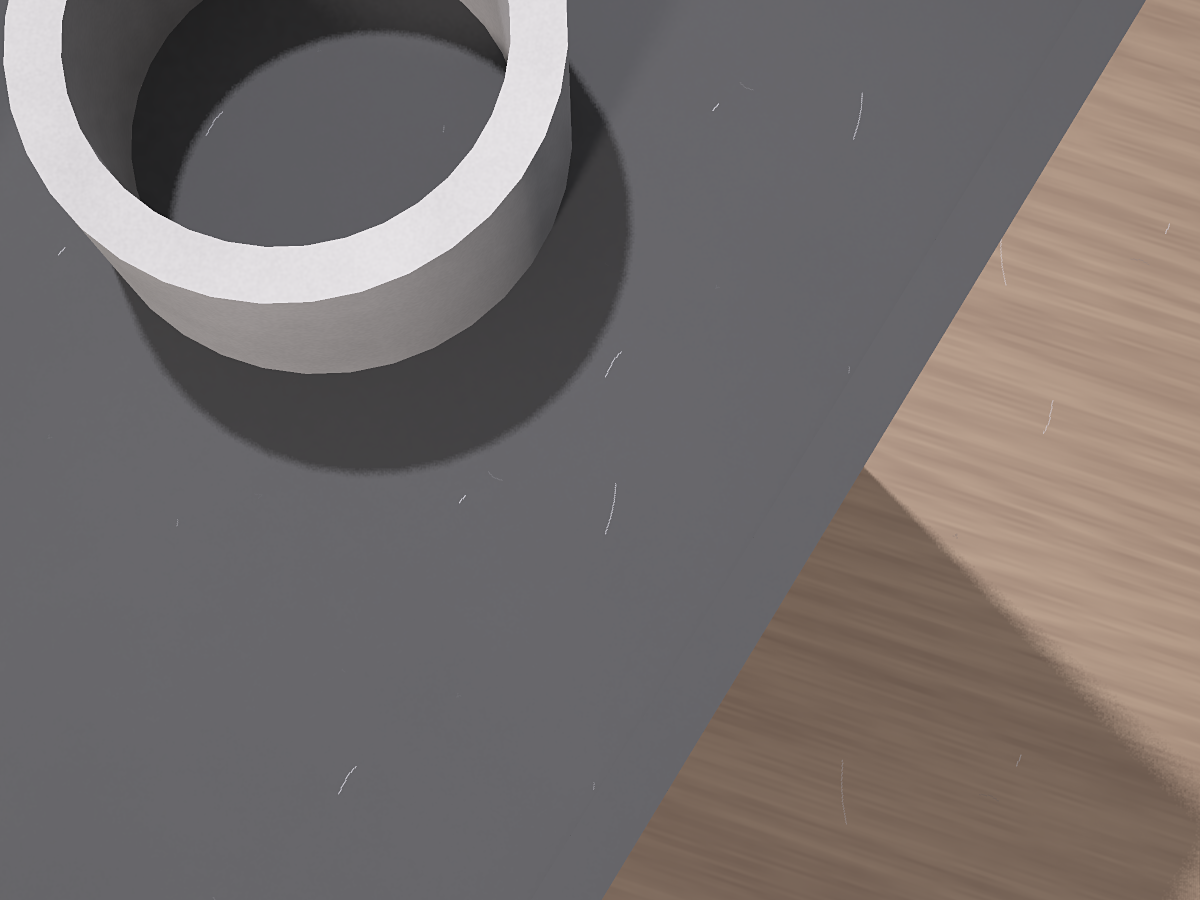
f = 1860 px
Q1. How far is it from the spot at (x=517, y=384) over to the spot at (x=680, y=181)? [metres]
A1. about 0.051m

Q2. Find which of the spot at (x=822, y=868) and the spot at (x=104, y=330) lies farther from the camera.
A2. the spot at (x=822, y=868)

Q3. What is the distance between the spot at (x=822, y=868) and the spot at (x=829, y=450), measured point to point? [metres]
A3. about 0.587m

